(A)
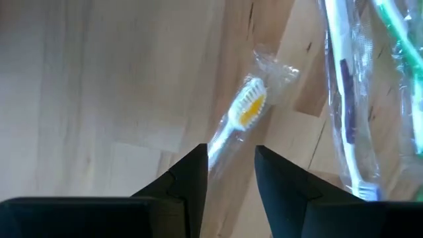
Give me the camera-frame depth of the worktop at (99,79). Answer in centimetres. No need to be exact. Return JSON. {"result_cm": 13}
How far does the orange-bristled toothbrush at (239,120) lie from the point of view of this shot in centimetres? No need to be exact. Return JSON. {"result_cm": 13}
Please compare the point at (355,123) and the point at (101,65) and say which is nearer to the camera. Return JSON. {"result": "point at (101,65)"}
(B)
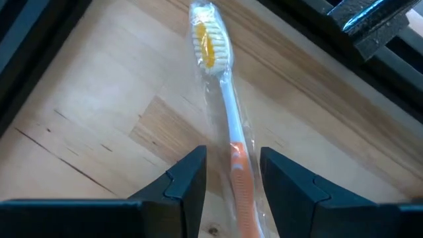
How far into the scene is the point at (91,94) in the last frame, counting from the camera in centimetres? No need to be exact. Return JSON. {"result_cm": 10}
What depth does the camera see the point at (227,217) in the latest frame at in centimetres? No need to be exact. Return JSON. {"result_cm": 11}
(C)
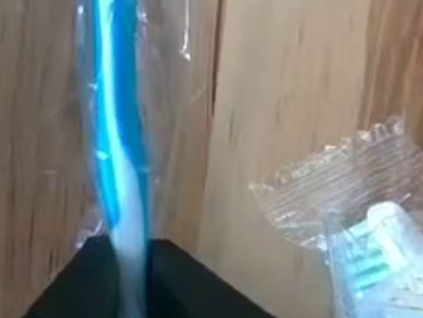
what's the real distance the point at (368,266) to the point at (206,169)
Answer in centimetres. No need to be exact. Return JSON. {"result_cm": 3}
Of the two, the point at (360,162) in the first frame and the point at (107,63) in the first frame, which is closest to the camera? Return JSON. {"result": "point at (107,63) in the first frame"}
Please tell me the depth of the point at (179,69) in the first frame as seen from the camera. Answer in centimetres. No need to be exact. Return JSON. {"result_cm": 13}
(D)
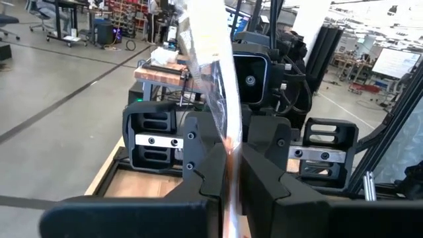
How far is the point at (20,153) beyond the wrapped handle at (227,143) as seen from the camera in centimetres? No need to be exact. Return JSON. {"result_cm": 164}
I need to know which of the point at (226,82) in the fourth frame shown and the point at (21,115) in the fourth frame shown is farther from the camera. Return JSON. {"result": "point at (21,115) in the fourth frame shown"}
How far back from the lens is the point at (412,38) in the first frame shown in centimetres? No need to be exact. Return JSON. {"result_cm": 13}
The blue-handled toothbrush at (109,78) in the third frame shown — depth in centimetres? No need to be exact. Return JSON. {"result_cm": 11}
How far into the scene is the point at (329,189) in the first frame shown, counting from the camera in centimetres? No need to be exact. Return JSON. {"result_cm": 6}
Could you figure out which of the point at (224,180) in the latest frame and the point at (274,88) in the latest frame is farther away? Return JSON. {"result": "point at (274,88) in the latest frame"}
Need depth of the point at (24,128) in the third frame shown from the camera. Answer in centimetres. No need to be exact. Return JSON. {"result_cm": 11}
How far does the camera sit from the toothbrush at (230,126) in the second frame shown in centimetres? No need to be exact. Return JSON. {"result_cm": 10}
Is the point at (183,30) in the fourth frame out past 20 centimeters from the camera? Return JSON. {"result": false}
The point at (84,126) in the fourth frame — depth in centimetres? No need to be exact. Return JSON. {"result_cm": 230}
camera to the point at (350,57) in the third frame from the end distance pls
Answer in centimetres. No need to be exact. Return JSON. {"result_cm": 9}
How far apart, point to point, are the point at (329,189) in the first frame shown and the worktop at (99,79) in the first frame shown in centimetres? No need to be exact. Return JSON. {"result_cm": 13}
